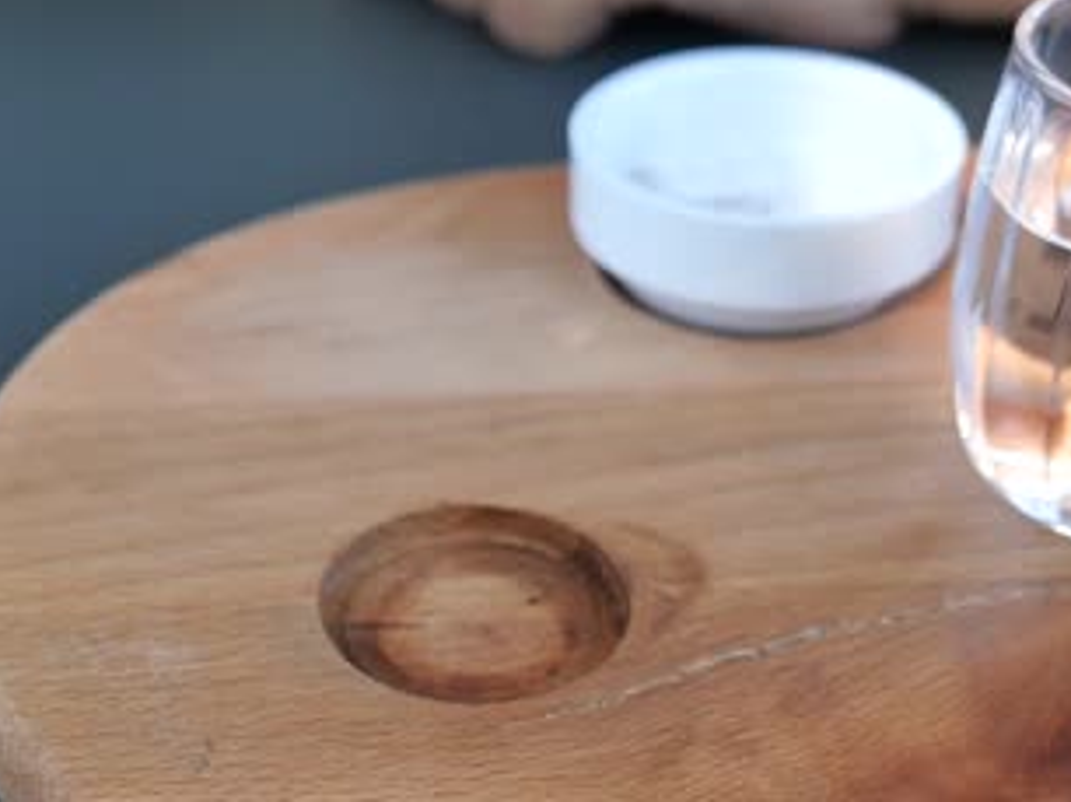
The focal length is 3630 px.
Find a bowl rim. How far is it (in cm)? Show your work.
Position in the image: (750, 61)
Edge pixels: (568, 124), (967, 141)
Size in pixels = √((967 - 568)² + (141 - 124)²) = 399 px
Physical size ≈ 8.5 cm
Distance = focal length × physical size / size in pixels = 3630 × 8.5 / 399 = 77.3 cm
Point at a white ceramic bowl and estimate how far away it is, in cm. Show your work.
Position in the image: (764, 183)
Edge pixels: (572, 180), (957, 190)
Size in pixels = √((957 - 572)² + (190 - 180)²) = 385 px
Physical size ≈ 8.3 cm
Distance = focal length × physical size / size in pixels = 3630 × 8.3 / 385 = 78.3 cm
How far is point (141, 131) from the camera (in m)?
0.855
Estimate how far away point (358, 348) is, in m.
0.747
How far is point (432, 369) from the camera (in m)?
0.741
